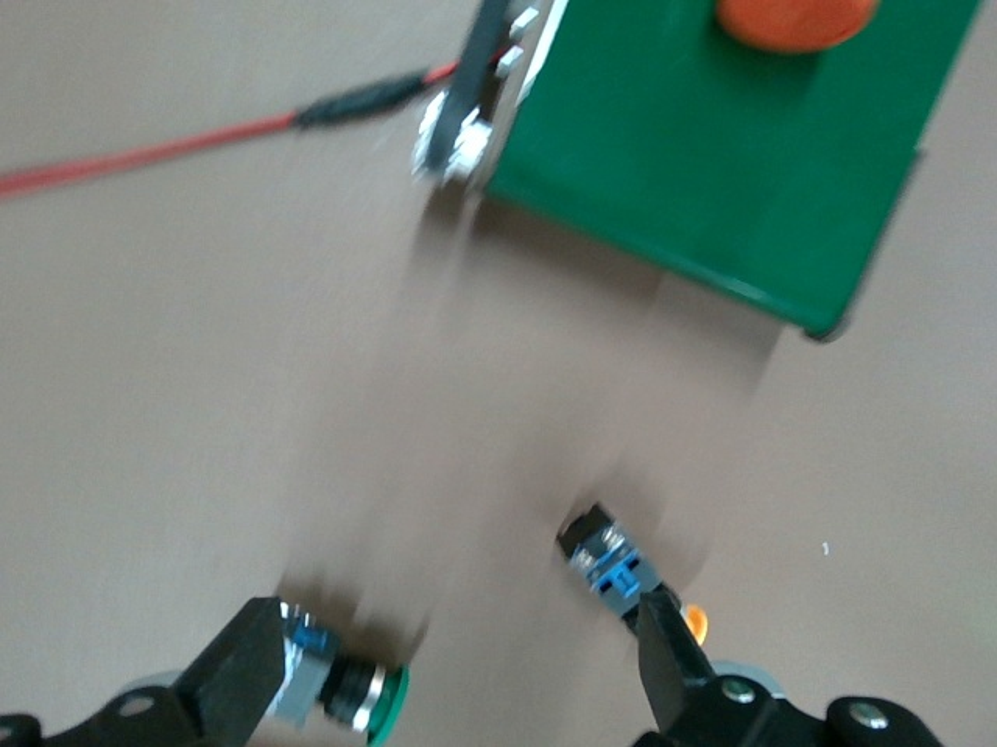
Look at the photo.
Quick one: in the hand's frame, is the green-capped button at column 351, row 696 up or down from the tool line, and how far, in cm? down: 9.2
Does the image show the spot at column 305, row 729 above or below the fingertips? below
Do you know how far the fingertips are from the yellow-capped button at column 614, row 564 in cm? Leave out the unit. 12.8
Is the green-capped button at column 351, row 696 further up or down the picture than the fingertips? down
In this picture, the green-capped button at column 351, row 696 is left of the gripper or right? left
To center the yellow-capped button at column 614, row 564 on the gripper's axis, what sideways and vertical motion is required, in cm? right: 6.1 / down: 3.1
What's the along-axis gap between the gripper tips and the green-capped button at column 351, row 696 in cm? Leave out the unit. 10.2
